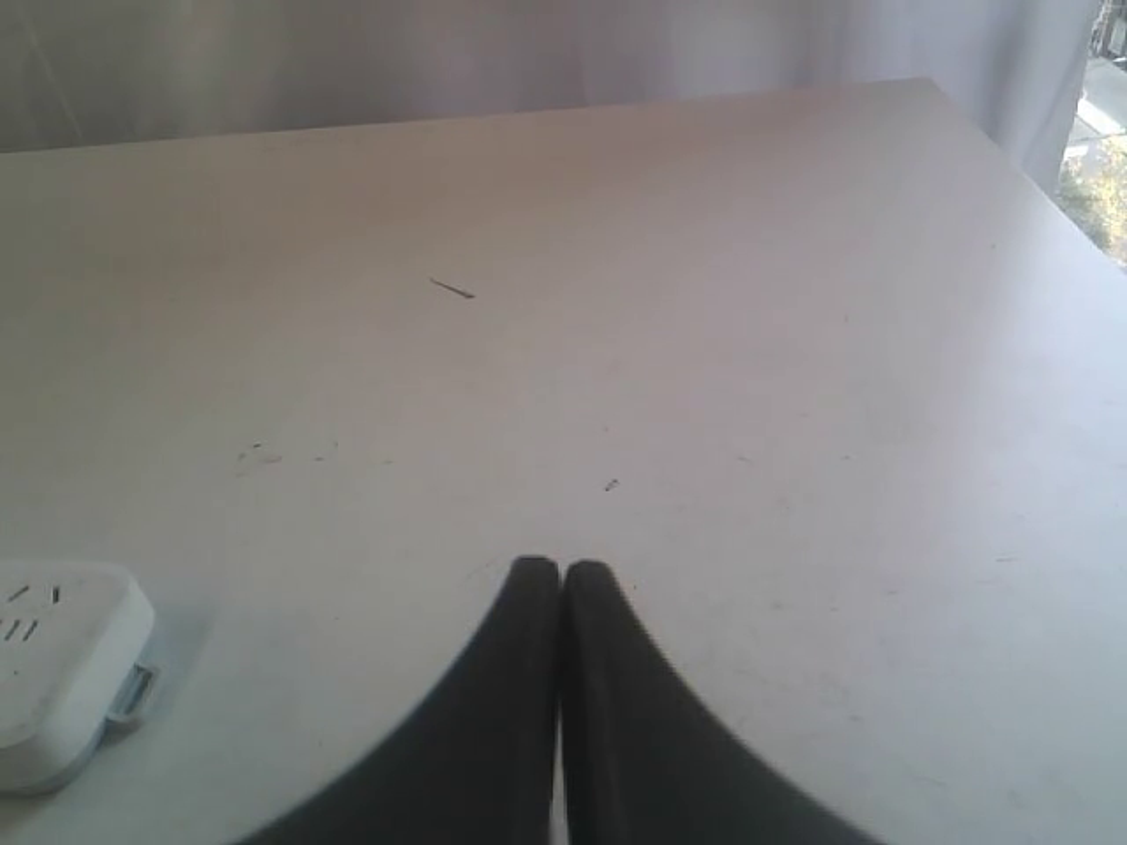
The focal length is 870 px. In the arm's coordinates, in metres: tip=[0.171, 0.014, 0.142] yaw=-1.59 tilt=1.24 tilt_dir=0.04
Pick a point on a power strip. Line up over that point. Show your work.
Power strip: at (62, 678)
Going straight down, the gripper lands: below the picture
Gap right in the picture: about -0.153 m
Gap up in the picture: about 0.064 m
Picture right, in the arm's axes = (cos(yaw), sin(yaw)) = (cos(-1.59), sin(-1.59)) = (-0.019, -1.000)
Picture up, in the arm's axes = (-sin(yaw), cos(yaw)) = (1.000, -0.019)
Move = gap right * picture right + gap up * picture up = -0.153 * (-0.019, -1.000) + 0.064 * (1.000, -0.019) = (0.067, 0.152) m
Target = tip + move = (0.171, 0.014) + (0.067, 0.152) = (0.238, 0.166) m
Length of the move = sqrt(0.067^2 + 0.152^2) = 0.166 m
Already lined up (within 0.02 m)? 0.166 >= 0.02, so no
